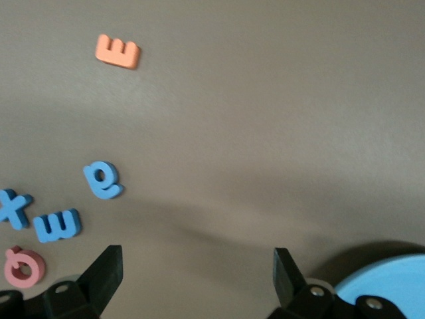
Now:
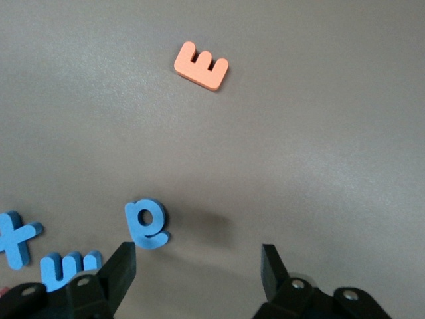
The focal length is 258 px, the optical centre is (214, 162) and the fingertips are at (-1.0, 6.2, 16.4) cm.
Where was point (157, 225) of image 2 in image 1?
[110, 179]
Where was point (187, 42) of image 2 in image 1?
[101, 35]
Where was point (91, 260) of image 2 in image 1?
[68, 215]
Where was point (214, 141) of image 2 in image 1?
[142, 108]
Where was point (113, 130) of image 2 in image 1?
[65, 115]
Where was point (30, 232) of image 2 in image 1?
[22, 201]
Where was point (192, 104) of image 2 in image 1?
[117, 82]
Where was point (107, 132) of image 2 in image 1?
[60, 117]
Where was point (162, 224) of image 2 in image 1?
[113, 178]
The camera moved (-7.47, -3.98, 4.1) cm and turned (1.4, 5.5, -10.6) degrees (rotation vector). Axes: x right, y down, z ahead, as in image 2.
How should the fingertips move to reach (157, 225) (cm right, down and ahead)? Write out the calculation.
In image 1: (110, 179)
Lens distortion: small
With the camera's turn undone = (110, 179) rotated by (-1.4, -5.5, 10.6) degrees = (78, 164)
Shift in x = 78 - 157 = -79 px
Pixels from centre = 78 - 214 = -136 px
Depth = (focal length × move right - pixels from centre × move ahead) / shift = (258 × (-7.47) - (-136) × 4.1) / (-79) = (-1927.26 - (-557.6)) / (-79) = -1369.66 / (-79) = 17.3 cm
Right of the camera = (x - centre x) × depth / focal length = (157 - 214) × 17.3 / 258 = -3.8 cm
Down from the camera = (y - centre y) × depth / focal length = (225 - 162) × 17.3 / 258 = 4.2 cm
Offset = (right, down, depth) - fingertips = (-3.8, 4.2, 17.3) - (-1.0, 6.2, 16.4) = (-2.8, -2.0, 0.9) cm
Between the fingers? no
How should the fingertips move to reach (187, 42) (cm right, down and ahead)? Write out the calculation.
In image 1: (101, 35)
Lens distortion: small
With the camera's turn undone = (101, 35) rotated by (-1.4, -5.5, 10.6) degrees = (98, 16)
Shift in x = 98 - 187 = -89 px
Pixels from centre = 98 - 214 = -116 px
Depth = (focal length × move right - pixels from centre × move ahead) / shift = (258 × (-7.47) - (-116) × 4.1) / (-89) = (-1927.26 - (-475.6)) / (-89) = -1451.66 / (-89) = 16.3 cm
Right of the camera = (x - centre x) × depth / focal length = (187 - 214) × 16.3 / 258 = -1.7 cm
Down from the camera = (y - centre y) × depth / focal length = (42 - 162) × 16.3 / 258 = -7.6 cm
Offset = (right, down, depth) - fingertips = (-1.7, -7.6, 16.3) - (-1.0, 6.2, 16.4) = (-0.7, -13.8, -0.1) cm
Between the fingers? no
